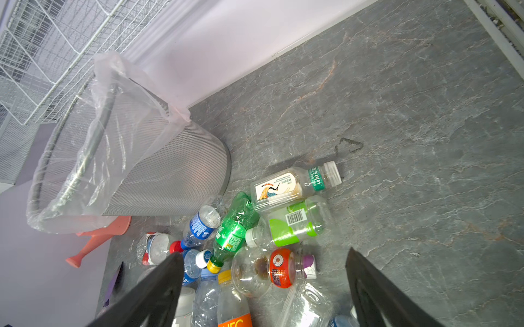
If I put my fingers on the right side of the colourful label seen at (315, 176), from the camera's view, are they between the colourful label seen at (315, 176) and the orange NFC bottle seen at (233, 315)? No.
When the gripper slides sideways to push the orange NFC bottle seen at (233, 315), which side of the gripper leads, right or left, from the camera's view? Left.
Which direction, right or left, is a sideways-moving arm going if it passes over the green bottle seen at (241, 219) before the white cap seen at (330, 166)? Right.
For someone standing opposite the camera and facing it, is the green bottle seen at (241, 219) to their left or right of the white cap seen at (330, 166)? Right.
After a horizontal flip of this photo, the gripper would be on which side of the colourful label seen at (315, 176): right or left? Right.
Viewed upside down, would the green bottle seen at (241, 219) look lower in the photo than the orange NFC bottle seen at (233, 315)? Yes.
